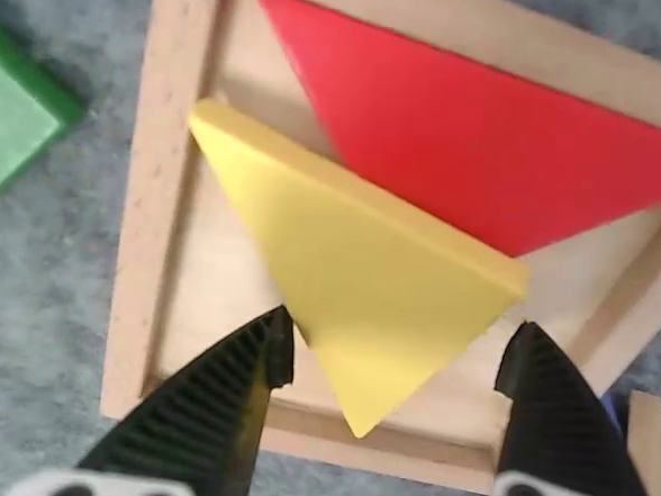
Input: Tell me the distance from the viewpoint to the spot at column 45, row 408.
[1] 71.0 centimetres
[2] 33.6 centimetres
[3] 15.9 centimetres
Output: 3
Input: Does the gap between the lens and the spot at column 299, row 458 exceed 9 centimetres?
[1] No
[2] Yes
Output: 2
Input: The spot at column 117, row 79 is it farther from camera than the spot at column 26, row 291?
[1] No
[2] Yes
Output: 1
